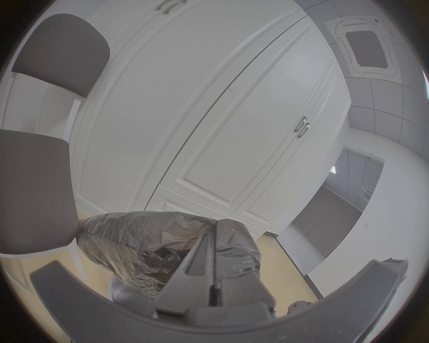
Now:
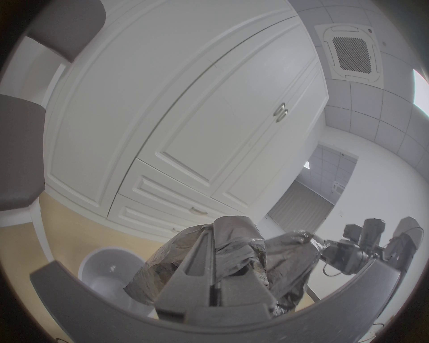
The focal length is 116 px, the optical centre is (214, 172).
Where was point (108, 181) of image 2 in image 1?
[135, 203]
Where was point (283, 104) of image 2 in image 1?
[304, 118]
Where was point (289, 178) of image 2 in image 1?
[314, 186]
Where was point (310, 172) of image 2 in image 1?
[337, 177]
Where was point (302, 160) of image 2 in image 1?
[328, 167]
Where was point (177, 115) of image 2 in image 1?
[195, 144]
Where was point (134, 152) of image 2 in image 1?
[157, 179]
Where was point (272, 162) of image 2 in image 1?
[293, 178]
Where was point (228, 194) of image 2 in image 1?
[248, 212]
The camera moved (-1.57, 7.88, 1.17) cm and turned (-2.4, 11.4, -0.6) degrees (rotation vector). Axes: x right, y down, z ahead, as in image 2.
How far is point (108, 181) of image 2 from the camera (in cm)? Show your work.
Same point in image 1: (135, 203)
Lens distortion: too large to triangulate
Estimated depth ≈ 35.5 cm
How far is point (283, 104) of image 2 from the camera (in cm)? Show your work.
Same point in image 1: (304, 118)
Lens distortion: too large to triangulate
Estimated depth ≈ 51.6 cm
